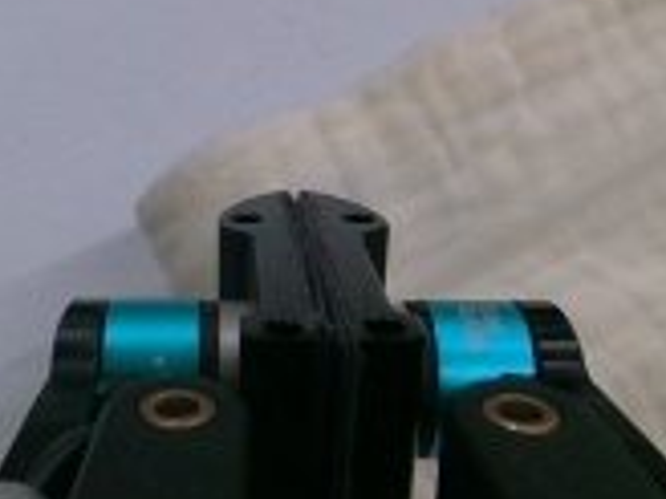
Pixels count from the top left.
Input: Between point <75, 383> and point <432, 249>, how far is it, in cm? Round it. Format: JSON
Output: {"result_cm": 9}
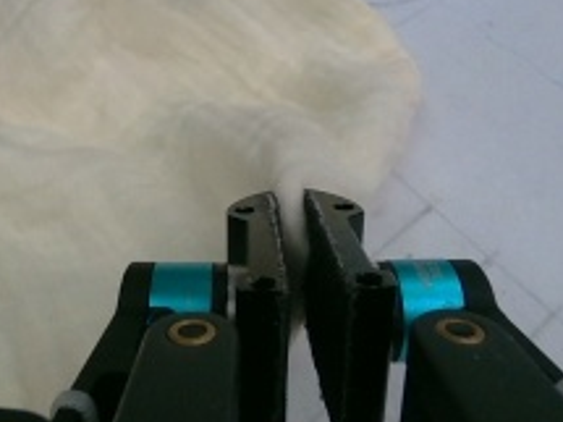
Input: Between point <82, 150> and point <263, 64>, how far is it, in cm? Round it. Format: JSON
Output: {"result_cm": 6}
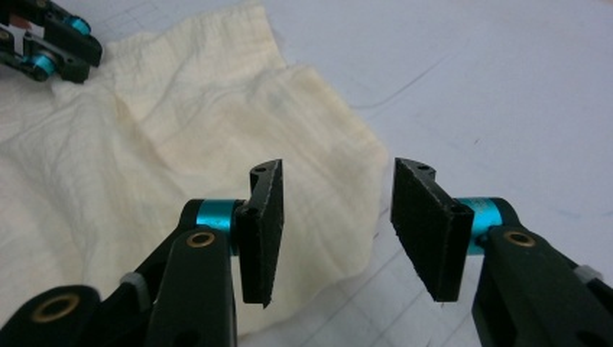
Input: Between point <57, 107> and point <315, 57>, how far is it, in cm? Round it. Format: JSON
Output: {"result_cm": 20}
